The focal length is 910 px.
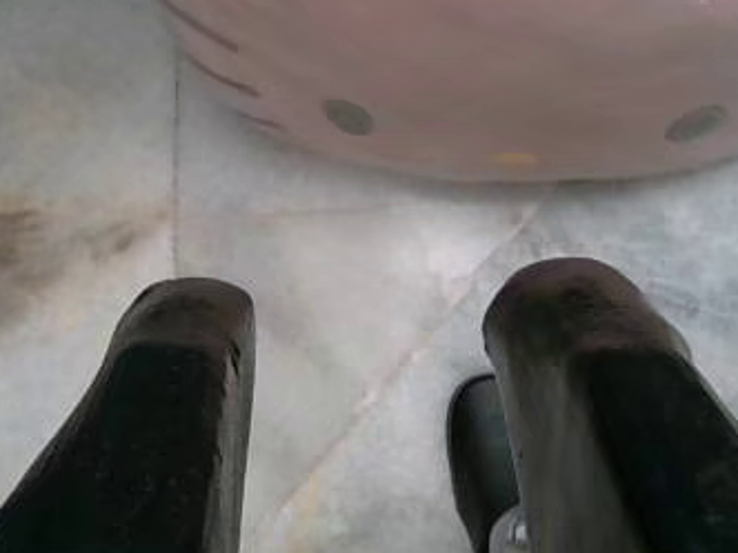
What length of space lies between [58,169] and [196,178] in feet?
0.345

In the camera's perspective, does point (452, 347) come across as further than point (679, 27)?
Yes

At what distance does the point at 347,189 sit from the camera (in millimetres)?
628

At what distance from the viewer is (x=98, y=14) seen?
650 mm

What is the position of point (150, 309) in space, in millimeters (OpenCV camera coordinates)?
(-22, 3, 88)

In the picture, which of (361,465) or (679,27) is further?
(361,465)

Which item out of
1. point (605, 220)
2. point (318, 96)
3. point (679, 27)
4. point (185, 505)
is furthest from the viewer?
point (605, 220)

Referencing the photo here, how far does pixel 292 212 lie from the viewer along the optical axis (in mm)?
631

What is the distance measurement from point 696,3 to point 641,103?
80mm

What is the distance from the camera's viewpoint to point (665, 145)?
52.7 centimetres

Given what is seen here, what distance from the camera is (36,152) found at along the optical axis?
652mm

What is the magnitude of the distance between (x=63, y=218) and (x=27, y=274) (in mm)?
48

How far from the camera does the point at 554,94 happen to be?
447 millimetres

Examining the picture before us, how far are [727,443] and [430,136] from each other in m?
0.455

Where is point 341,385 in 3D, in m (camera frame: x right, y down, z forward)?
(-0.020, 0.074, 0.624)

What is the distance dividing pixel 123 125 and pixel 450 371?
0.291 meters

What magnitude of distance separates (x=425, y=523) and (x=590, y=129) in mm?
285

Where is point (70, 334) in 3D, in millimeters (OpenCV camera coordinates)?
(-217, 41, 643)

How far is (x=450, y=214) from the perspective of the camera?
24.50 inches

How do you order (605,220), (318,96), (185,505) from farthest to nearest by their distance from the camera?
1. (605,220)
2. (318,96)
3. (185,505)

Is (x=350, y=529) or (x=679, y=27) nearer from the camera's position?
(x=679, y=27)

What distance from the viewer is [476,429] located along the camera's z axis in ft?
1.969

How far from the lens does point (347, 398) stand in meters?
0.623
